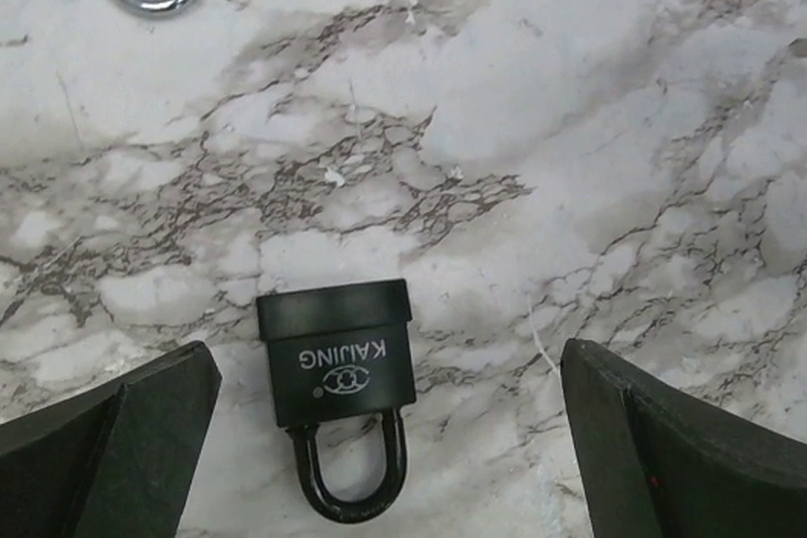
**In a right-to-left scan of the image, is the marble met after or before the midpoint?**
before

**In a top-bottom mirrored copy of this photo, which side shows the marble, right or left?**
right

